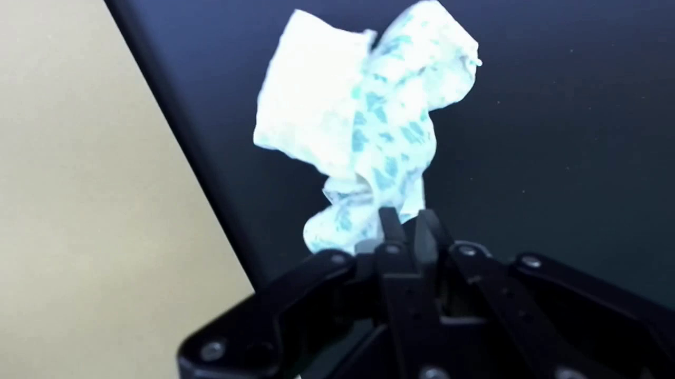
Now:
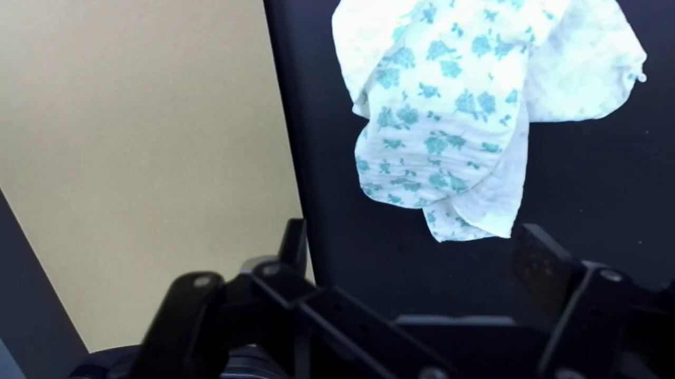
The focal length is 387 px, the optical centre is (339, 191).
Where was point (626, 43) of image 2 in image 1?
[459, 37]
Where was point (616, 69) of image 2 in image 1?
[459, 59]
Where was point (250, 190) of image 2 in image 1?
[176, 244]
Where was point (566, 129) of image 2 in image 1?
[438, 115]
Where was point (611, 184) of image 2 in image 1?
[487, 151]
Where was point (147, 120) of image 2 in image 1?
[49, 205]
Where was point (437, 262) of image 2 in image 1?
hidden
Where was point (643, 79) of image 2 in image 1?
[480, 63]
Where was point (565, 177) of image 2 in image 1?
[449, 155]
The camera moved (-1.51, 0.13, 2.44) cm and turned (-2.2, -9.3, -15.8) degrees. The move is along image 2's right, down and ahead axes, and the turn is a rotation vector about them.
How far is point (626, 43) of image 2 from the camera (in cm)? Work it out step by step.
Match in image 1: (459, 37)
Lens distortion: small
With the camera's turn undone = (459, 37) rotated by (2.2, 9.3, 15.8) degrees = (578, 58)
Parallax in x = 578 - 626 = -48 px
Pixels from centre = 578 - 339 = 239 px
Depth = (focal length * move right - pixels from centre * move ahead) / parallax = (387 * (-1.51) - 239 * 2.44) / (-48) = (-584.37 - 583.16) / (-48) = -1167.53 / (-48) = 24.3 cm
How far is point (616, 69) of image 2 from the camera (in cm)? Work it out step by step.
Match in image 1: (459, 59)
Lens distortion: small
With the camera's turn undone = (459, 59) rotated by (2.2, 9.3, 15.8) degrees = (571, 82)
Parallax in x = 571 - 616 = -45 px
Pixels from centre = 571 - 339 = 232 px
Depth = (focal length * move right - pixels from centre * move ahead) / parallax = (387 * (-1.51) - 232 * 2.44) / (-45) = (-584.37 - 566.08) / (-45) = -1150.45 / (-45) = 25.6 cm
